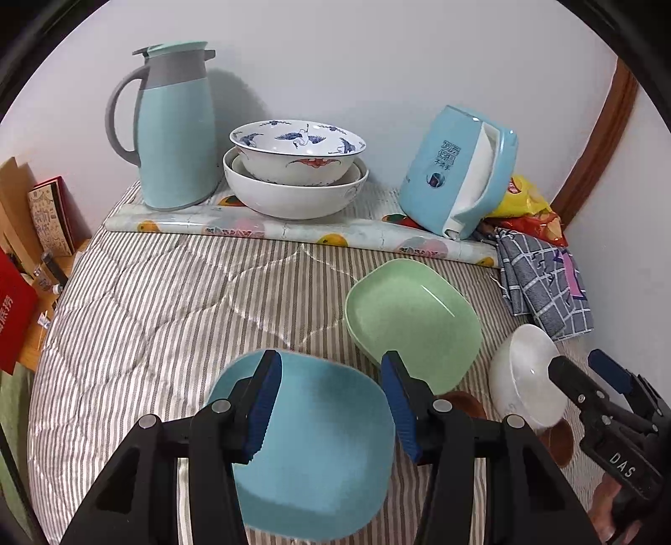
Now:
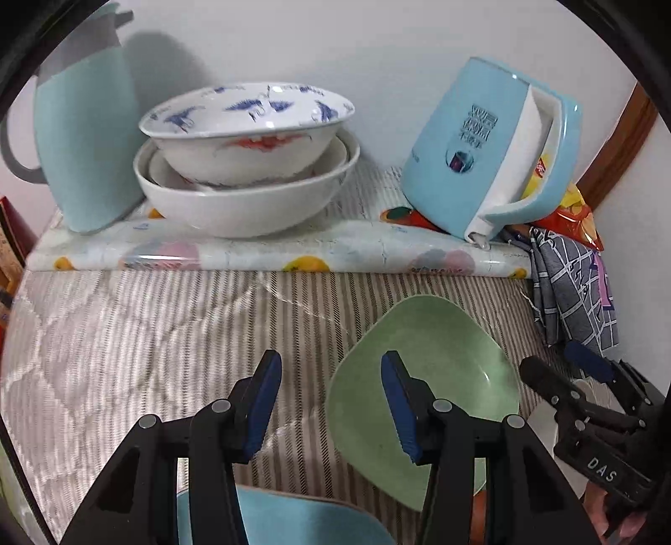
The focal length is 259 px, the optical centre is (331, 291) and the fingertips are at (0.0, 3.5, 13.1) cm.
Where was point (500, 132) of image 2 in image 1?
[462, 157]
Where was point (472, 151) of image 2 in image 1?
[443, 172]
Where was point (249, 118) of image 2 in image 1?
[293, 145]
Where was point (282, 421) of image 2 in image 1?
[313, 328]
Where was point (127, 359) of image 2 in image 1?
[204, 286]
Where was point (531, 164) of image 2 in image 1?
[483, 177]
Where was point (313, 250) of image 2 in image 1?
[337, 231]
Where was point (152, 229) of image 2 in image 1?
[225, 211]
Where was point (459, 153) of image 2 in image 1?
[435, 174]
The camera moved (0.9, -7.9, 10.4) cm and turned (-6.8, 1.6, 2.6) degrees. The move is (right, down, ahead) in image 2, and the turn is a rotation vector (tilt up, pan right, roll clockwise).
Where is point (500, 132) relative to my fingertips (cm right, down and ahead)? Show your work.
Same point in image 1: (462, 157)
Lens distortion: too large to triangulate
Estimated depth ≈ 16.2 cm
Right of the camera ≈ 15.3 cm
Down from the camera ≈ -14.4 cm
From the fingertips = (right, down, depth) - fingertips = (15.3, -14.4, 16.2) - (0.0, 3.5, 13.1) = (15.3, -17.9, 3.1) cm
Is that point where the fingertips would close? no
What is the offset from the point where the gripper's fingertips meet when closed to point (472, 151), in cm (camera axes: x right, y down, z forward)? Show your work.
Same point in image 1: (443, 172)
Lens distortion: too large to triangulate
Estimated depth ≈ 19.0 cm
Right of the camera ≈ 13.3 cm
Down from the camera ≈ -13.2 cm
From the fingertips = (right, down, depth) - fingertips = (13.3, -13.2, 19.0) - (0.0, 3.5, 13.1) = (13.3, -16.7, 5.9) cm
Is that point where the fingertips would close? no
